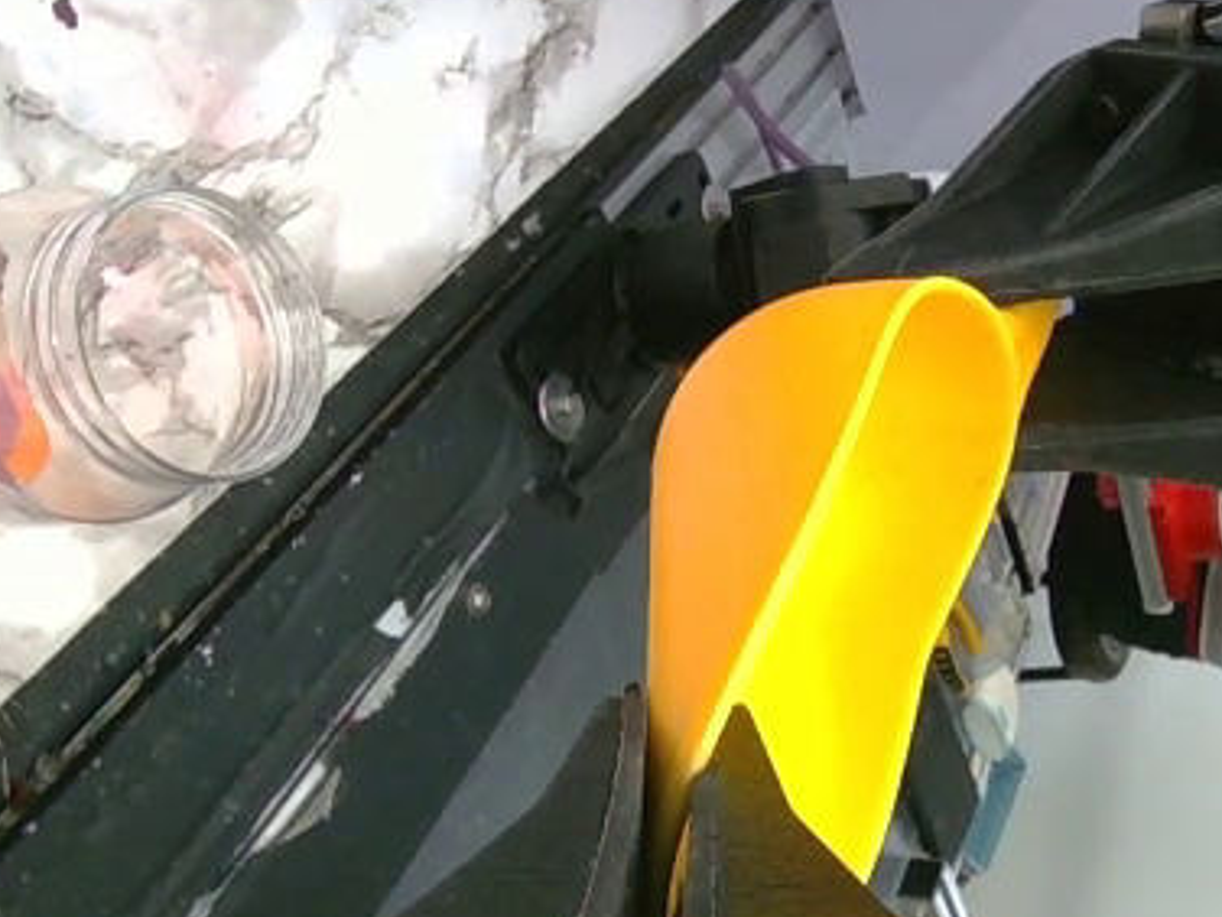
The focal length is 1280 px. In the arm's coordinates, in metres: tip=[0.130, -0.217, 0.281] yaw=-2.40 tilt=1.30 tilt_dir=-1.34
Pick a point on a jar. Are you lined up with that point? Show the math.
Jar: pixel (53, 352)
Where the gripper would land if it went straight down: left of the picture
Gap right in the picture ≈ 0.009 m
Gap up in the picture ≈ 0.070 m
Picture right, in the arm's axes = (cos(yaw), sin(yaw)) = (cos(-2.40), sin(-2.40)) = (-0.737, -0.675)
Picture up, in the arm's axes = (-sin(yaw), cos(yaw)) = (0.675, -0.737)
Move = gap right * picture right + gap up * picture up = 0.009 * (-0.737, -0.675) + 0.070 * (0.675, -0.737) = (0.041, -0.058) m
Target = tip + move = (0.130, -0.217) + (0.041, -0.058) = (0.171, -0.275) m
Length of the move = sqrt(0.041^2 + (-0.058)^2) = 0.071 m
Lined up (within 0.02 m)? 0.071 >= 0.02, so no
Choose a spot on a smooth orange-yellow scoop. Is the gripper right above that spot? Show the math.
Smooth orange-yellow scoop: pixel (817, 378)
Where the gripper would land if it went straight down: left of the picture
Gap right in the picture ≈ 0.014 m
Gap up in the picture ≈ 0.044 m
Picture right, in the arm's axes = (cos(yaw), sin(yaw)) = (cos(-2.40), sin(-2.40)) = (-0.737, -0.675)
Picture up, in the arm's axes = (-sin(yaw), cos(yaw)) = (0.675, -0.737)
Move = gap right * picture right + gap up * picture up = 0.014 * (-0.737, -0.675) + 0.044 * (0.675, -0.737) = (0.019, -0.042) m
Target = tip + move = (0.130, -0.217) + (0.019, -0.042) = (0.149, -0.259) m
Length of the move = sqrt(0.019^2 + (-0.042)^2) = 0.046 m
Lined up (within 0.02 m)? 0.046 >= 0.02, so no
